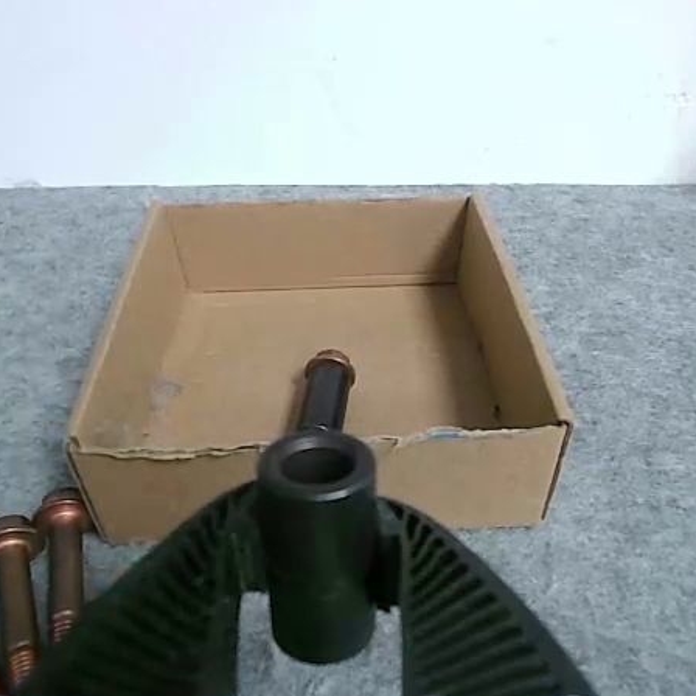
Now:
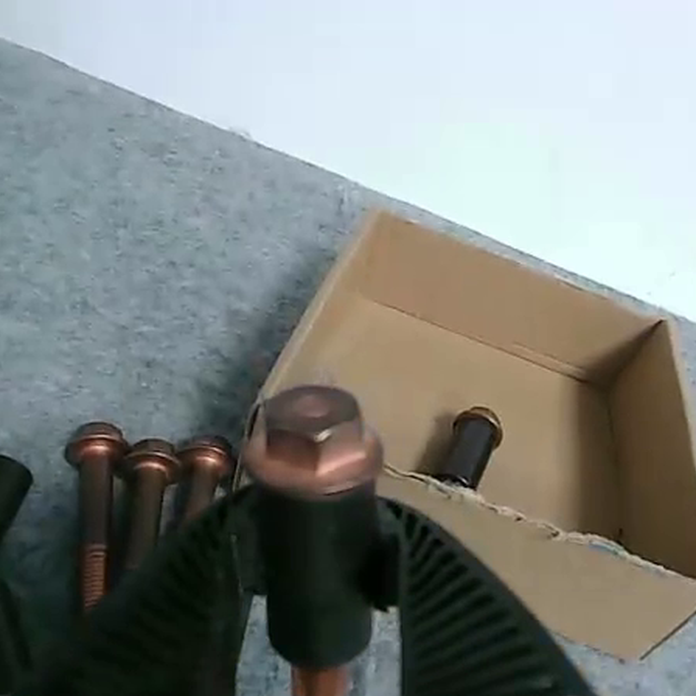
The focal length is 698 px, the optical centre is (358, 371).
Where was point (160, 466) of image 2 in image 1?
[17, 541]
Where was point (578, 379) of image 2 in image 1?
[423, 284]
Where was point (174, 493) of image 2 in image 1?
[45, 560]
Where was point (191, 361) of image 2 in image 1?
[32, 425]
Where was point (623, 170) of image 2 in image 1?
[395, 70]
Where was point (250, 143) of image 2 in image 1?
[41, 190]
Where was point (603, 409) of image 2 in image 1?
[456, 302]
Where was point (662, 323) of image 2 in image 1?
[470, 201]
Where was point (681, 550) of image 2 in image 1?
[534, 404]
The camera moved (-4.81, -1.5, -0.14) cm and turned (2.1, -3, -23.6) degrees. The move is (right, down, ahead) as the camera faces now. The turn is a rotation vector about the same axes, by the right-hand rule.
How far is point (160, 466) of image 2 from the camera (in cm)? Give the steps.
In image 1: (17, 541)
Lens distortion: small
Corrected for the turn = (17, 541) rotated by (-2.1, 3, 23.6) degrees = (15, 422)
Parallax in x = 15 − 160 = -145 px
Pixels from centre = 15 − 358 = -343 px
Depth = (focal length × move right − pixels from centre × move ahead) ÷ parallax = (698 × (-4.81) − (-343) × (-0.14)) ÷ (-145) = (-3357.38 − 48.02) ÷ (-145) = -3405.4 ÷ (-145) = 23.5 cm
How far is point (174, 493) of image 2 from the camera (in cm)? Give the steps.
In image 1: (45, 560)
Lens distortion: small
Corrected for the turn = (45, 560) rotated by (-2.1, 3, 23.6) degrees = (32, 450)
Parallax in x = 32 − 174 = -142 px
Pixels from centre = 32 − 358 = -326 px
Depth = (focal length × move right − pixels from centre × move ahead) ÷ parallax = (698 × (-4.81) − (-326) × (-0.14)) ÷ (-142) = (-3357.38 − 45.64) ÷ (-142) = -3403.02 ÷ (-142) = 24.0 cm
